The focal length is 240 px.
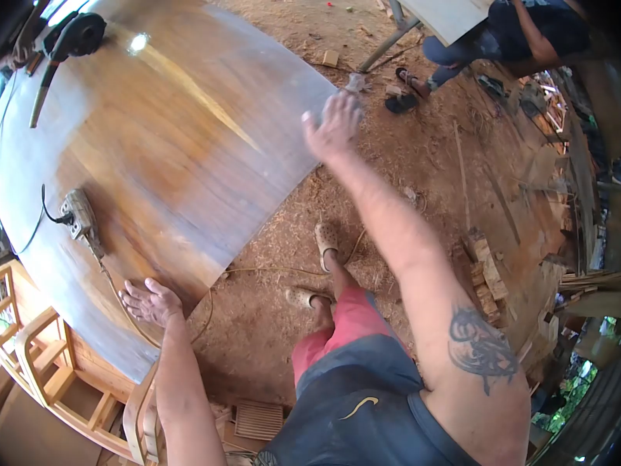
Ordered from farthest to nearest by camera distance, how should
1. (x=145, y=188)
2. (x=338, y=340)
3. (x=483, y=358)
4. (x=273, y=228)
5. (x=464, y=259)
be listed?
(x=464, y=259)
(x=273, y=228)
(x=338, y=340)
(x=145, y=188)
(x=483, y=358)

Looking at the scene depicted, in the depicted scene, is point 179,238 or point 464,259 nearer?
point 179,238

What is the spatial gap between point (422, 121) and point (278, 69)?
4.145ft

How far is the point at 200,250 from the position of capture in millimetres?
490

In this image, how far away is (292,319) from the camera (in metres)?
1.382

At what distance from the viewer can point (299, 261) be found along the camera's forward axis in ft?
4.318

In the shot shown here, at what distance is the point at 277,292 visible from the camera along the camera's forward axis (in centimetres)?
132.8

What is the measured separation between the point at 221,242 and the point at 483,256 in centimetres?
138.1

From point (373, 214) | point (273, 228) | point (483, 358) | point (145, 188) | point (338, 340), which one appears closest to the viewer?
point (483, 358)

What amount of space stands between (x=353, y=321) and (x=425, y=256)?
1.478 feet

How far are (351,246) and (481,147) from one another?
142.3cm

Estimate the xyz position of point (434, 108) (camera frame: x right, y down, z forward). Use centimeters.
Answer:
(87.1, -88.4, 135.7)

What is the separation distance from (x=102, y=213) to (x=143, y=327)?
0.318 m

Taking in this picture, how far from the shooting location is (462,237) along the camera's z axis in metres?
1.552

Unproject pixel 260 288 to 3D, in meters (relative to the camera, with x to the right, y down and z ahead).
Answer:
(-0.284, 0.314, 1.316)

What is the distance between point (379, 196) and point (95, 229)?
0.625m

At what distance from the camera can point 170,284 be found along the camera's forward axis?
488 mm

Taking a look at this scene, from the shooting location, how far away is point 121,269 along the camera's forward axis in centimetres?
44.8

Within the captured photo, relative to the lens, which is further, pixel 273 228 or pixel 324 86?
pixel 273 228

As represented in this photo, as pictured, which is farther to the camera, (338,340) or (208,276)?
(338,340)

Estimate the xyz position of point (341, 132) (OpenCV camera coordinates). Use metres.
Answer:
(0.065, -0.207, 0.462)

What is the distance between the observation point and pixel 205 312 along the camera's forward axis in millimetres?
1272

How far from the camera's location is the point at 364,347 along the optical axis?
1.792 feet
